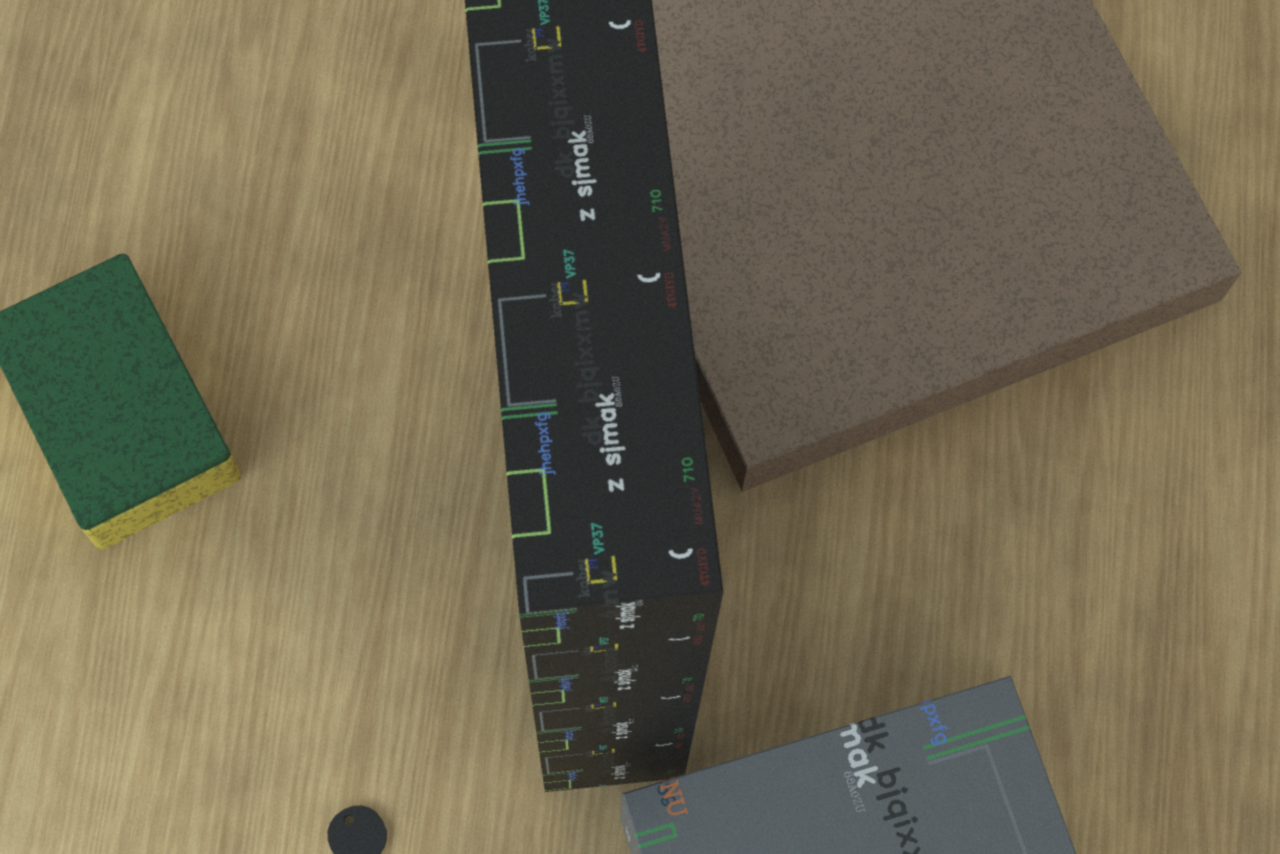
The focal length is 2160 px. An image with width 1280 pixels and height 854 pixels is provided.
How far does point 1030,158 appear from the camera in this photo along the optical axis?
925mm

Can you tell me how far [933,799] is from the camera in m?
0.804

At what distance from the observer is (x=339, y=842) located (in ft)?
2.803

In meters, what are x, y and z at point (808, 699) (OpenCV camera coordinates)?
(0.069, 0.111, 0.880)

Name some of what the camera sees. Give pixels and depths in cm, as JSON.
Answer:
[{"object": "box", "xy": [595, 385], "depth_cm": 61.0}]

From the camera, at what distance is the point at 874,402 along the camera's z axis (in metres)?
0.887

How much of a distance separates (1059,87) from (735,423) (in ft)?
0.691

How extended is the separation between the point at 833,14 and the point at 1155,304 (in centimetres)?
18.9

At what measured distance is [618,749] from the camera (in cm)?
79.5

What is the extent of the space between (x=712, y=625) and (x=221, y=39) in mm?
467

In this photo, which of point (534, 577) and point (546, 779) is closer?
point (534, 577)

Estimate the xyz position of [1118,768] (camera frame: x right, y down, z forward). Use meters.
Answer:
(0.193, 0.138, 0.873)

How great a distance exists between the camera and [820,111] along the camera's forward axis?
36.64 inches

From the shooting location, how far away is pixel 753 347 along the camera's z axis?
0.895 m

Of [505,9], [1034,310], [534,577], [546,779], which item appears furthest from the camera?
[1034,310]

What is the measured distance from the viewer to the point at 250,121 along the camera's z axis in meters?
0.961

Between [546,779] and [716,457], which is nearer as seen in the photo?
[546,779]

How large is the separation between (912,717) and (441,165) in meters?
0.327
